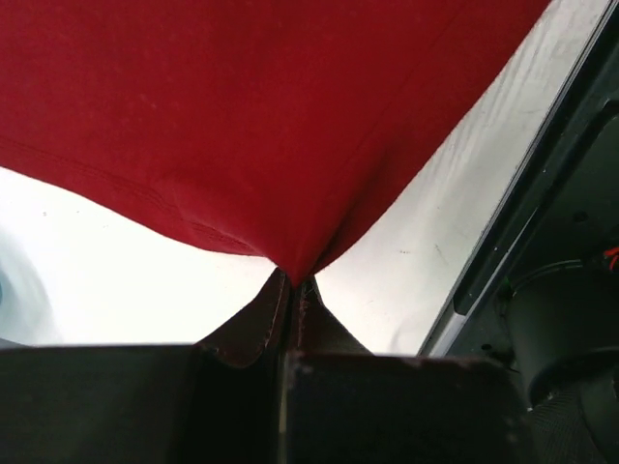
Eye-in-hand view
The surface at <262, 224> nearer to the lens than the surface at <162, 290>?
yes
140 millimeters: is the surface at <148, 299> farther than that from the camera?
yes
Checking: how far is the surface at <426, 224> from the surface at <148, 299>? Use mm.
211
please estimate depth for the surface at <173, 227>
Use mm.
230
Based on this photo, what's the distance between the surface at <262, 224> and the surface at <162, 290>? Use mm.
132
